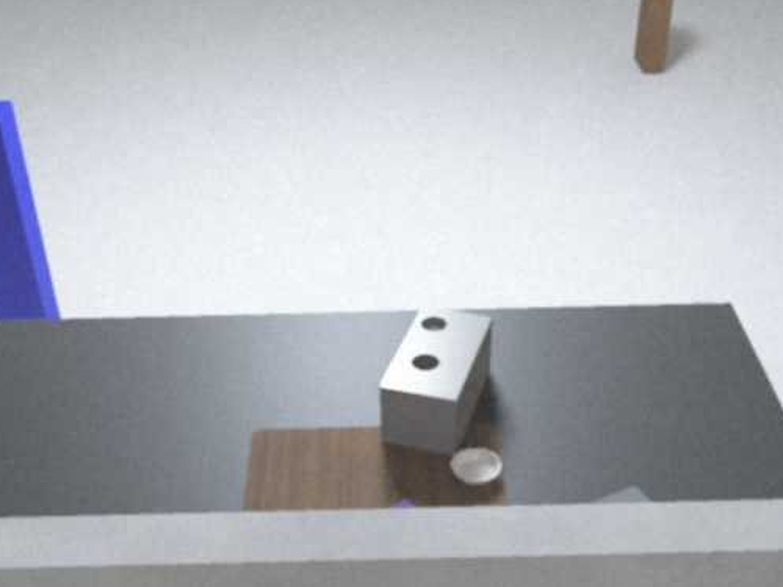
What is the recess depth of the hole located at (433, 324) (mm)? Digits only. 11
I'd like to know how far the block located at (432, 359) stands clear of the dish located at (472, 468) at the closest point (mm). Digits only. 9
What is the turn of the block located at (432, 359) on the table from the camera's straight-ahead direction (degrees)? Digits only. 18
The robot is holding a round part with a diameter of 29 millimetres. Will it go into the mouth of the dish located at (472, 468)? Yes.
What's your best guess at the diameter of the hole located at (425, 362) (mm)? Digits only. 32
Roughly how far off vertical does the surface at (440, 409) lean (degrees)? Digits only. 0
